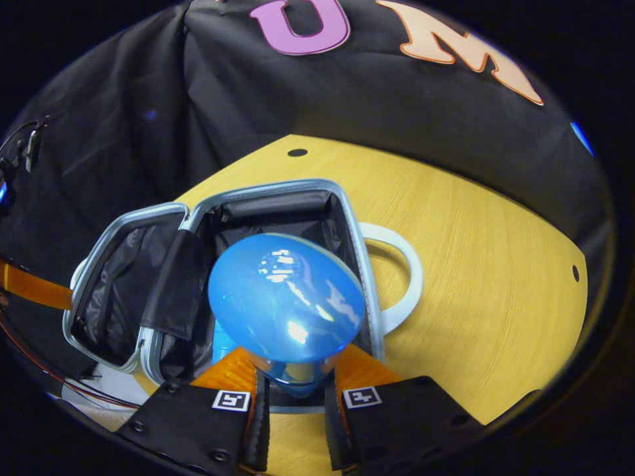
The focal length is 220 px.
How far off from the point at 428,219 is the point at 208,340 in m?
0.402

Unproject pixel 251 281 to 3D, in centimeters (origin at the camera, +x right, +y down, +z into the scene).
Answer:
(-1.9, 1.5, 6.0)

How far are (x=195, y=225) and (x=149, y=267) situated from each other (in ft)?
0.366

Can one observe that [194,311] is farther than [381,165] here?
No

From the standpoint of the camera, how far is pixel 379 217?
0.360 meters

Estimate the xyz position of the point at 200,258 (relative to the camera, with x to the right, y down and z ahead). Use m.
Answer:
(-0.157, 0.030, 0.257)

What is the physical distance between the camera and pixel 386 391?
0.202ft

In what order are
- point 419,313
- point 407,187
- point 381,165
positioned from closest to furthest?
point 419,313 < point 407,187 < point 381,165

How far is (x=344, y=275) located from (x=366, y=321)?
4.91 inches

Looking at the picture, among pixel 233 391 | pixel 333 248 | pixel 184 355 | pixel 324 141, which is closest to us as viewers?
pixel 233 391

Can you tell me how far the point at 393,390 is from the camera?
62mm

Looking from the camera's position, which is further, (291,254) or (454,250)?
(454,250)

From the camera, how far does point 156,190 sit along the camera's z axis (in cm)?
74.1

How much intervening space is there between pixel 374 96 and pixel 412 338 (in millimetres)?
562

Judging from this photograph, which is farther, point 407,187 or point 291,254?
point 407,187

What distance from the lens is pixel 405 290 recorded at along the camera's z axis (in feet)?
0.854

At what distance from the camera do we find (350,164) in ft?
1.634

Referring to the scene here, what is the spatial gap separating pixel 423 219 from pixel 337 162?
275mm

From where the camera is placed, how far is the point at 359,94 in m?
0.415

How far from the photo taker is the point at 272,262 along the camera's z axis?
0.064m

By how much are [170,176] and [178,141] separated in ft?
0.651

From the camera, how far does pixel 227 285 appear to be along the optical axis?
60 mm

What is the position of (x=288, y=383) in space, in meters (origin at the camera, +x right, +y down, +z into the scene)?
(-0.010, 0.070, 0.071)
